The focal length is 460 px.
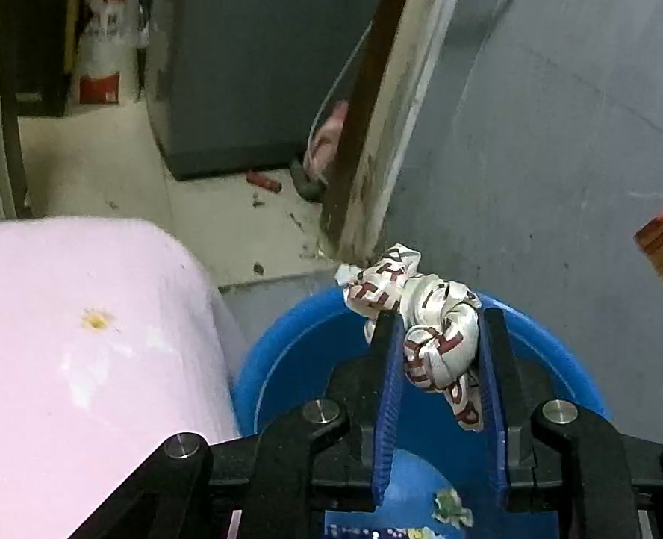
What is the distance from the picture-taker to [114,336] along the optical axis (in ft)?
0.613

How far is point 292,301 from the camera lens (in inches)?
36.23

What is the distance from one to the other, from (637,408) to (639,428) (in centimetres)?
3.4

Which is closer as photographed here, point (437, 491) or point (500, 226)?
point (437, 491)

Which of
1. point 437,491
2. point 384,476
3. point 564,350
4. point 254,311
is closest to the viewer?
point 384,476

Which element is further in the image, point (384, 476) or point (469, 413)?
point (469, 413)

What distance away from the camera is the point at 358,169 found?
898 mm

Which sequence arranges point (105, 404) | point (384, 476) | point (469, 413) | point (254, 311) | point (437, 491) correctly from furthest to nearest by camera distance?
point (254, 311)
point (437, 491)
point (105, 404)
point (469, 413)
point (384, 476)

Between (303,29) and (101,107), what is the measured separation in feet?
2.605

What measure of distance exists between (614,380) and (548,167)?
357 mm

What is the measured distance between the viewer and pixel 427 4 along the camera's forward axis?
0.653m

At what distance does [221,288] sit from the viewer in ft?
2.989

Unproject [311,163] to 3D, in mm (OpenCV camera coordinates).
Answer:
(-55, -272, 1166)

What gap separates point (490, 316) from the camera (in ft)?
0.373

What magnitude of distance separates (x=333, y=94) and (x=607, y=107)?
28.68 inches

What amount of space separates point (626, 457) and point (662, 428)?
65.9cm

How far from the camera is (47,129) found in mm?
1178

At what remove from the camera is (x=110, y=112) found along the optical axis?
1315 mm

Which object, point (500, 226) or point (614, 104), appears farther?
point (500, 226)

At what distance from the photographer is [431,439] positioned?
1.631 ft

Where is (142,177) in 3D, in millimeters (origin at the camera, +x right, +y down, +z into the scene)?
(-505, -220, 1114)

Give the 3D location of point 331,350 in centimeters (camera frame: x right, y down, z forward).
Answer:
(-0.2, 6.7, 37.6)

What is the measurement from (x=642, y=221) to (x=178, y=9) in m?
0.976
